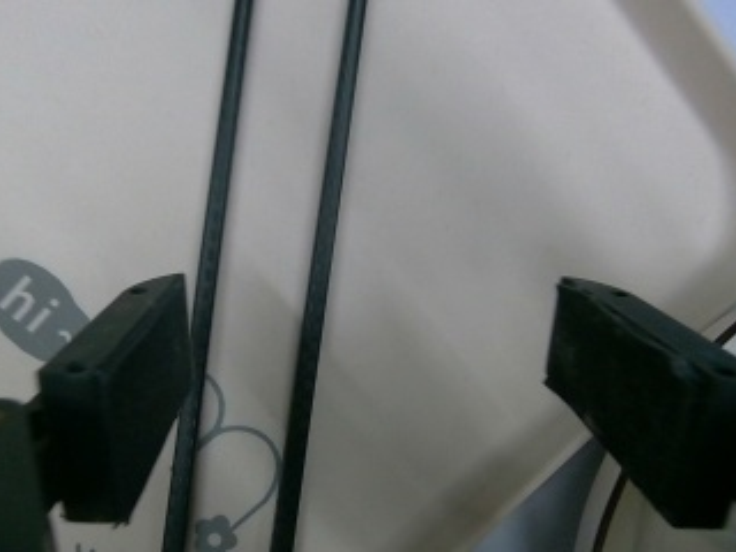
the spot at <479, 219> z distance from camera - 0.14 m
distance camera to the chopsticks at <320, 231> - 0.13 m
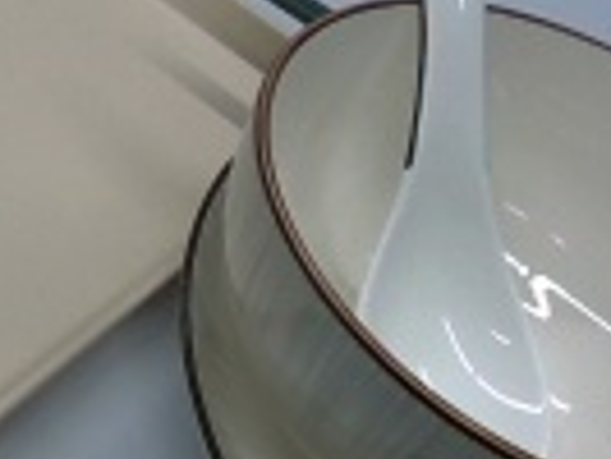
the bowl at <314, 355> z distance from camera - 0.16 m
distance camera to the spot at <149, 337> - 0.23 m
